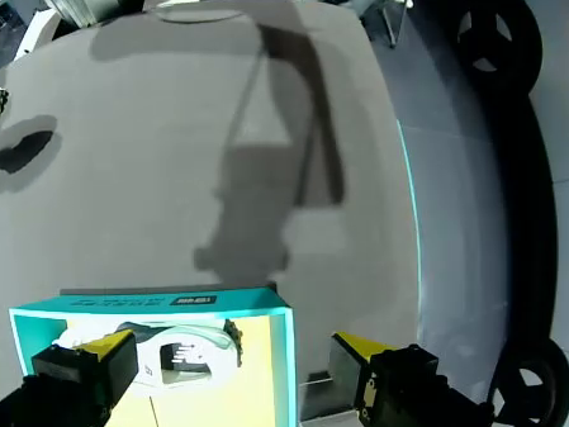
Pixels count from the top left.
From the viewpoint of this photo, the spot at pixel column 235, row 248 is 39.6 centimeters away.
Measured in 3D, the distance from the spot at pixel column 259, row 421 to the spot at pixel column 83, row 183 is 51.7 centimeters.
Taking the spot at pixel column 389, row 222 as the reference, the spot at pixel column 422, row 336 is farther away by 90.0 centimeters.
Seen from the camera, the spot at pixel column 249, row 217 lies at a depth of 40.7 centimeters.
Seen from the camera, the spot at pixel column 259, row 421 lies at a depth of 35.8 centimeters.
